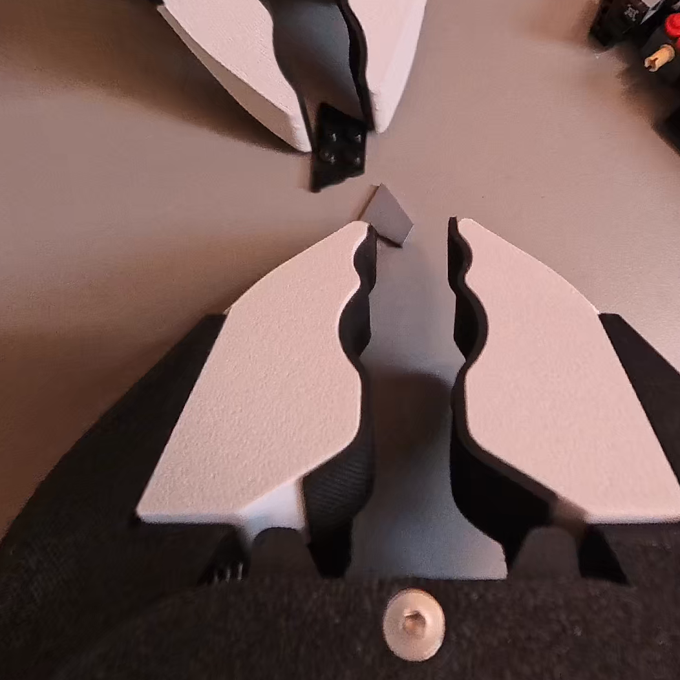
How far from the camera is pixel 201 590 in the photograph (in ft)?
0.195

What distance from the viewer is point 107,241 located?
17.0 centimetres

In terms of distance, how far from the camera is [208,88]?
0.172 metres

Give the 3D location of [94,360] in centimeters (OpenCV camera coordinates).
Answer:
(-6.9, 0.3, 16.7)

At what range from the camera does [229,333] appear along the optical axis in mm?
95

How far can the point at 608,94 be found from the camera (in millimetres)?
156

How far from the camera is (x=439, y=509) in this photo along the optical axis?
15.2cm

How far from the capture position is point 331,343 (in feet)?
0.295

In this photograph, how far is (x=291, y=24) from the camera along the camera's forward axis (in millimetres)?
171

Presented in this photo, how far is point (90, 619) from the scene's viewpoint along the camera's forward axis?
63 mm
